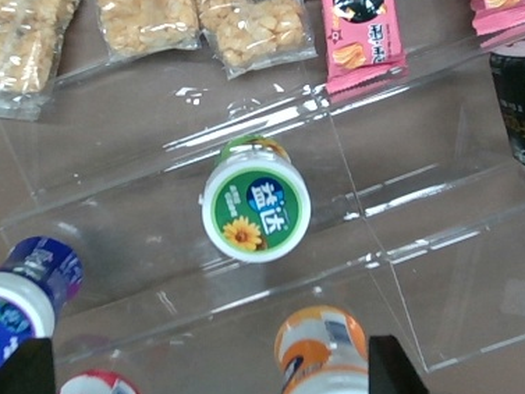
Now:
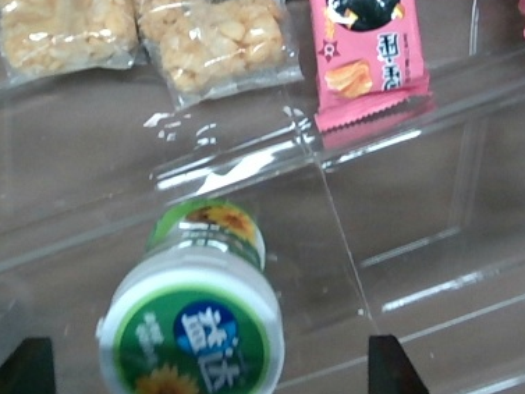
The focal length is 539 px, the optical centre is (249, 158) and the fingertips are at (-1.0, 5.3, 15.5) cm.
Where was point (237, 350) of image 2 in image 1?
[283, 208]
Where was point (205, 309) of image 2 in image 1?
[265, 183]
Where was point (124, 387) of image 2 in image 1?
[217, 231]
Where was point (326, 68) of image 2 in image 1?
[333, 48]
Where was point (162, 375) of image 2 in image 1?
[239, 223]
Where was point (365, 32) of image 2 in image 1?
[360, 23]
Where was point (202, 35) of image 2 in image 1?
[247, 26]
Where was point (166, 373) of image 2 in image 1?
[241, 222]
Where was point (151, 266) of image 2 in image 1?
[230, 161]
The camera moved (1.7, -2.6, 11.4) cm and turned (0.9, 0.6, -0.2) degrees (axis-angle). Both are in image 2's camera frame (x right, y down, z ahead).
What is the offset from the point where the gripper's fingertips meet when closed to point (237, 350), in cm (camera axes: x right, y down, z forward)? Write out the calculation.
Same point in image 1: (283, 208)
Lens distortion: small
Without the rotation = (283, 208) rotated by (-0.9, -0.6, 0.2) degrees = (277, 217)
Parallax in y = 217 - 350 = -133 px
Pixels from centre = 217 - 158 = 59 px
Depth = (focal length · move down - pixels from centre · move ahead) / parallax = (539 · (-2.6) - 59 · 11.4) / (-133) = (-1401.4 - 672.6) / (-133) = -2074 / (-133) = 15.6 cm
Right of the camera = (x - centre x) · depth / focal length = (237 - 249) · 15.6 / 539 = -0.3 cm
Down from the camera = (y - centre y) · depth / focal length = (350 - 158) · 15.6 / 539 = 5.6 cm
Offset = (right, down, depth) - fingertips = (-0.3, 5.6, 15.6) - (-1.0, 5.3, 15.5) = (0.7, 0.3, 0.1) cm
Between the fingers? yes
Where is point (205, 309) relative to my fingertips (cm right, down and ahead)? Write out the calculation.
Same point in image 1: (265, 183)
Lens distortion: small
Without the rotation = (265, 183) rotated by (-0.9, -0.6, 0.2) degrees = (259, 192)
Parallax in y = 192 - 309 = -117 px
Pixels from centre = 192 - 158 = 34 px
Depth = (focal length · move down - pixels from centre · move ahead) / parallax = (539 · (-2.6) - 34 · 11.4) / (-117) = (-1401.4 - 387.6) / (-117) = -1789 / (-117) = 15.3 cm
Right of the camera = (x - centre x) · depth / focal length = (205 - 249) · 15.3 / 539 = -1.2 cm
Down from the camera = (y - centre y) · depth / focal length = (309 - 158) · 15.3 / 539 = 4.3 cm
Offset = (right, down, depth) - fingertips = (-1.2, 4.3, 15.3) - (-1.0, 5.3, 15.5) = (-0.2, -1.0, -0.2) cm
Between the fingers? maybe
